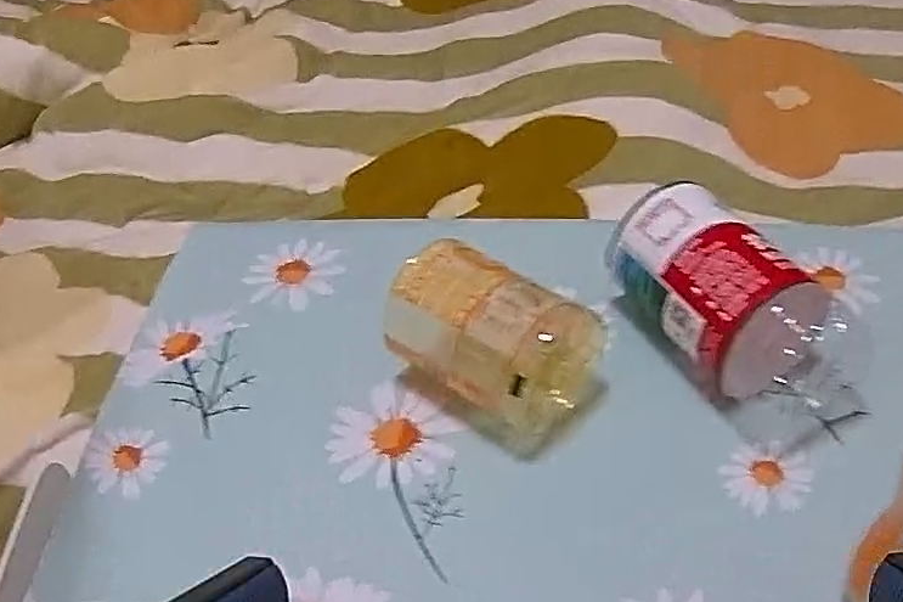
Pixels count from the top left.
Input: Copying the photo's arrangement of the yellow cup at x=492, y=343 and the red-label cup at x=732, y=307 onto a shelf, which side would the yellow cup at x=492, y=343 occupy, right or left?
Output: left
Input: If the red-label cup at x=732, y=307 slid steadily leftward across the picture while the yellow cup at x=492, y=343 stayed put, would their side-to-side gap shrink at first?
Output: yes
